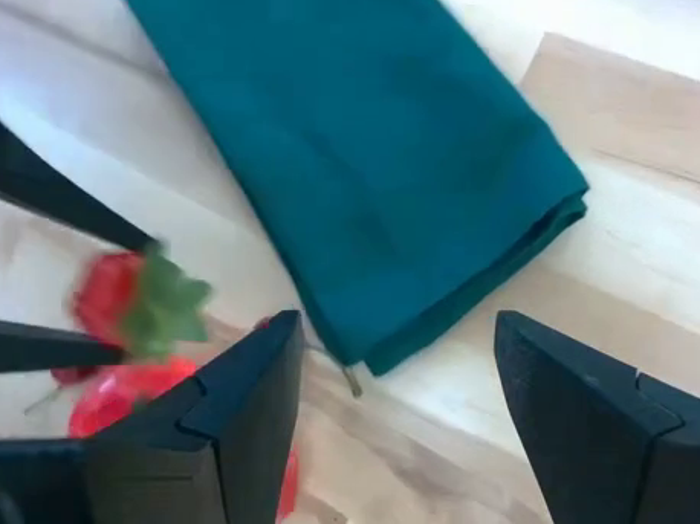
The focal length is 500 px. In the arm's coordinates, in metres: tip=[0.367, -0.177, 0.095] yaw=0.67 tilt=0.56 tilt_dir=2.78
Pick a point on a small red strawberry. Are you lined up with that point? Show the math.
Small red strawberry: at (123, 304)
Where the gripper would land: (464, 321)
Gap right in the picture ≈ -0.090 m
Gap up in the picture ≈ 0.005 m
Picture right, in the arm's axes = (cos(yaw), sin(yaw)) = (cos(0.67), sin(0.67)) = (0.784, 0.621)
Picture up, in the arm's axes = (-sin(yaw), cos(yaw)) = (-0.621, 0.784)
Move = gap right × picture right + gap up × picture up = -0.090 × (0.784, 0.621) + 0.005 × (-0.621, 0.784) = (-0.074, -0.052) m
New position = tip + move = (0.367, -0.177) + (-0.074, -0.052) = (0.293, -0.229) m
Length of the move = √((-0.074)² + (-0.052)²) = 0.090 m
Lined up (within 0.02 m)? 0.090 ≥ 0.02, so no
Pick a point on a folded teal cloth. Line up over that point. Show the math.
Folded teal cloth: at (367, 156)
Where the gripper would land: (464, 321)
Gap right in the picture ≈ -0.038 m
Gap up in the picture ≈ 0.068 m
Picture right, in the arm's axes = (cos(yaw), sin(yaw)) = (cos(0.67), sin(0.67)) = (0.784, 0.621)
Picture up, in the arm's axes = (-sin(yaw), cos(yaw)) = (-0.621, 0.784)
Move = gap right × picture right + gap up × picture up = -0.038 × (0.784, 0.621) + 0.068 × (-0.621, 0.784) = (-0.072, 0.030) m
New position = tip + move = (0.367, -0.177) + (-0.072, 0.030) = (0.295, -0.147) m
Length of the move = √((-0.072)² + 0.030²) = 0.078 m
Already lined up (within 0.02 m)? 0.078 ≥ 0.02, so no
